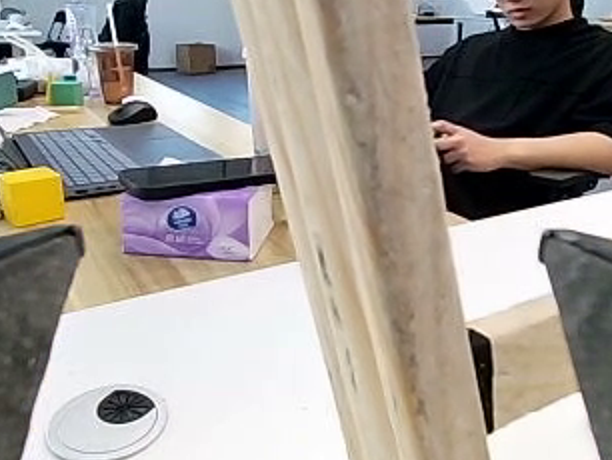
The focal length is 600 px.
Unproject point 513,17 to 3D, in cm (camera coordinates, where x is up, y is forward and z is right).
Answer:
(38.2, 106.6, 37.1)

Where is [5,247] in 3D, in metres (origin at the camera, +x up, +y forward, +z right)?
(-0.002, 0.078, -0.039)

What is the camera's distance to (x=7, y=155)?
716 mm

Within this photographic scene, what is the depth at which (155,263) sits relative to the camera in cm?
52.2

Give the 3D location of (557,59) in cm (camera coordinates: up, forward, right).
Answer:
(30.0, 104.7, 43.8)

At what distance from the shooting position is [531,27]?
1073mm

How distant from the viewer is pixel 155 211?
20.77 inches

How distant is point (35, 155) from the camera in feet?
2.442

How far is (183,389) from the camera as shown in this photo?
0.336m

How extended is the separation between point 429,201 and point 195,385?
10.45 inches

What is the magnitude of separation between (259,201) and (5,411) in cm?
46.9

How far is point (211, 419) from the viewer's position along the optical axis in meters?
0.317

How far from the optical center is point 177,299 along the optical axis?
0.426 m

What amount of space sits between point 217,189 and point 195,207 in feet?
0.081

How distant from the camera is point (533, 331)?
14.6 centimetres

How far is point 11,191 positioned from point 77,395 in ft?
1.087

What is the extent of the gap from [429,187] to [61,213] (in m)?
0.566
